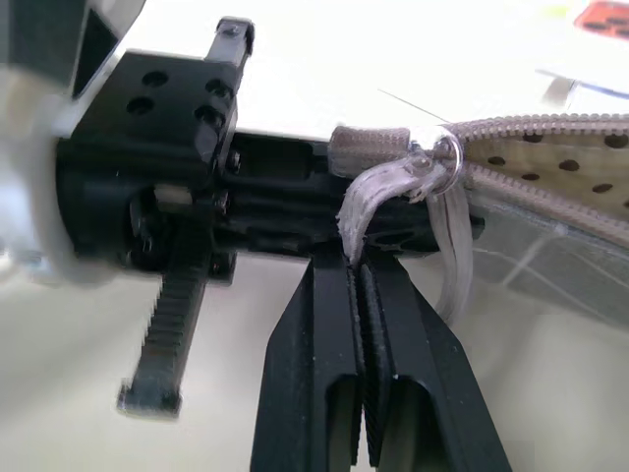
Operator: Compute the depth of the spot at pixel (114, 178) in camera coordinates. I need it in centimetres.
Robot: 8.3 centimetres
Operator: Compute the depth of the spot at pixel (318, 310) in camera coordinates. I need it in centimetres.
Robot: 6.7 centimetres
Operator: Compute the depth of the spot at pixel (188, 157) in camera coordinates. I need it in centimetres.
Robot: 8.3 centimetres
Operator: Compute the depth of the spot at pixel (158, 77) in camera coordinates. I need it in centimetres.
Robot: 9.6 centimetres
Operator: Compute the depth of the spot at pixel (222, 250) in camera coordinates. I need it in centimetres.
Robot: 10.3 centimetres
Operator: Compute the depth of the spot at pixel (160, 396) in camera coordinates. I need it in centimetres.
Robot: 7.7 centimetres
